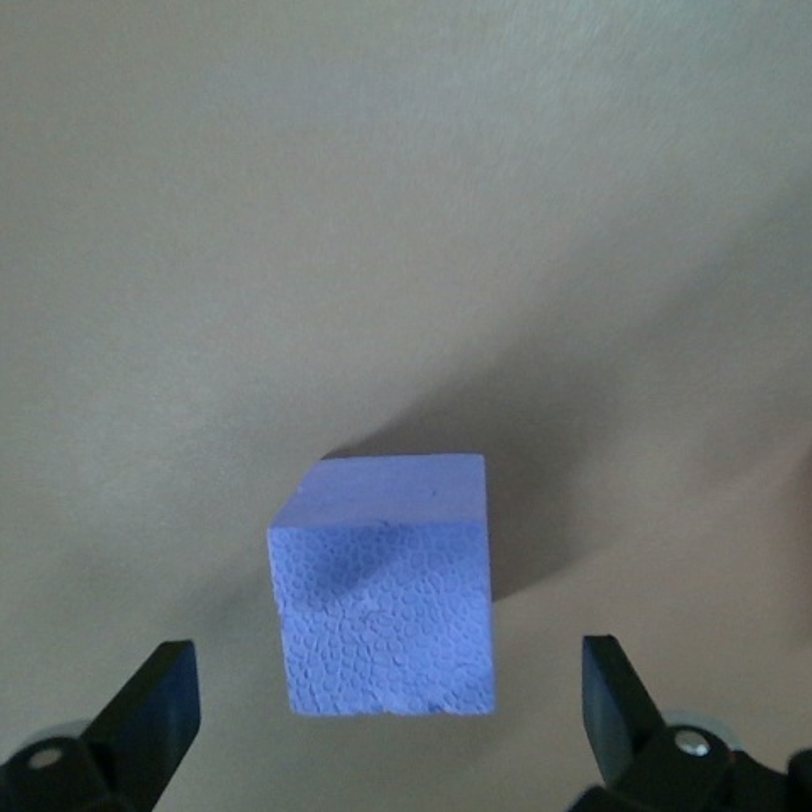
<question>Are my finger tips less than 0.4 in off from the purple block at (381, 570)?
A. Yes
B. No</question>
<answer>B</answer>
